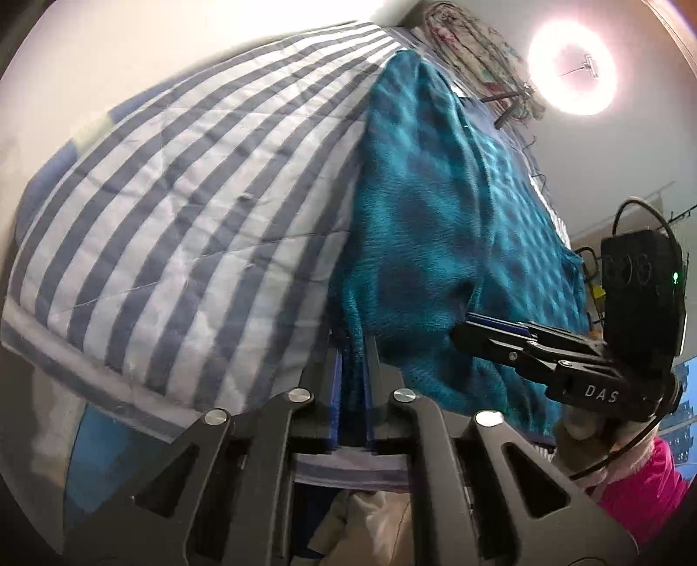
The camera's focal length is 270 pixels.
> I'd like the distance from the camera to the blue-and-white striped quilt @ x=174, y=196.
The depth is 10.4 cm.
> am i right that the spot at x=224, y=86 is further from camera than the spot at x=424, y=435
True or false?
true
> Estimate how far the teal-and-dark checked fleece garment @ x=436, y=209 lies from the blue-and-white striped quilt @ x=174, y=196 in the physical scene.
Best guess: 16.5 cm.
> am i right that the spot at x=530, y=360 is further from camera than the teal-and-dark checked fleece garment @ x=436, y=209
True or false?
false
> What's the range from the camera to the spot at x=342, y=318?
The depth is 13.2 cm.
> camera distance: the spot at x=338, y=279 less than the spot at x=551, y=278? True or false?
true
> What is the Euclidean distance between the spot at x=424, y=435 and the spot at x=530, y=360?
Roughly 11.1 cm in a straight line.
